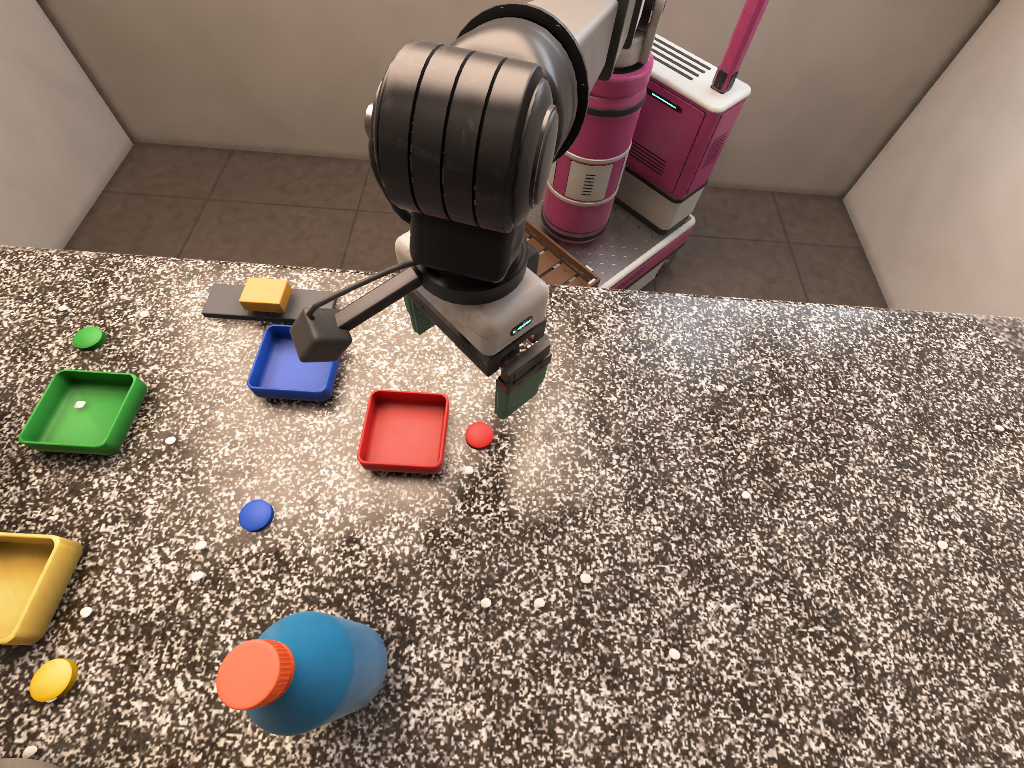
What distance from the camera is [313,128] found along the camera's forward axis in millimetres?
2028

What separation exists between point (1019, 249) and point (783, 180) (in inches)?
36.47

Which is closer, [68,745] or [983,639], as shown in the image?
[68,745]

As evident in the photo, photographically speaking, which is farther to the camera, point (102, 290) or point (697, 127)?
point (697, 127)

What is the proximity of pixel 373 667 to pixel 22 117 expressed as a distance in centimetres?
225.8

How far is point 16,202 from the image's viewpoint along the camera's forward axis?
5.327 feet

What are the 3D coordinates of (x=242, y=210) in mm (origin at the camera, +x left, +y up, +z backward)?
(1081, 696, -1954)

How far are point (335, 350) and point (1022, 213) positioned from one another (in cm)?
202.3

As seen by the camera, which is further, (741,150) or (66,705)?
(741,150)

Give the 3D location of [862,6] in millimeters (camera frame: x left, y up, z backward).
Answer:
(-1136, 1224, -1578)

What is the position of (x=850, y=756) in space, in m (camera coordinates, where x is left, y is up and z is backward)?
(-0.302, -0.332, -0.434)

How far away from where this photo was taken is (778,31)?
165.0cm

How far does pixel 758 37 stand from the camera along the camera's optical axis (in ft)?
5.47

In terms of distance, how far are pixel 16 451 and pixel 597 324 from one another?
67.8 cm

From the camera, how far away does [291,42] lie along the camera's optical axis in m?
1.74

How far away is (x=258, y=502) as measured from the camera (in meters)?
0.50

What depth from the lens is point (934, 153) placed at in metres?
1.74

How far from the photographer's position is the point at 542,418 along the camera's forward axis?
580 mm

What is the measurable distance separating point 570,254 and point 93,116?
1.96 m

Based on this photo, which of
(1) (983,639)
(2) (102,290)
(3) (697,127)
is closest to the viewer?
(1) (983,639)

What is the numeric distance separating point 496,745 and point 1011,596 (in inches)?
21.70

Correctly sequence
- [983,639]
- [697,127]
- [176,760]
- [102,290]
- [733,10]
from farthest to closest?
1. [733,10]
2. [697,127]
3. [102,290]
4. [983,639]
5. [176,760]

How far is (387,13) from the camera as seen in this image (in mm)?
1652
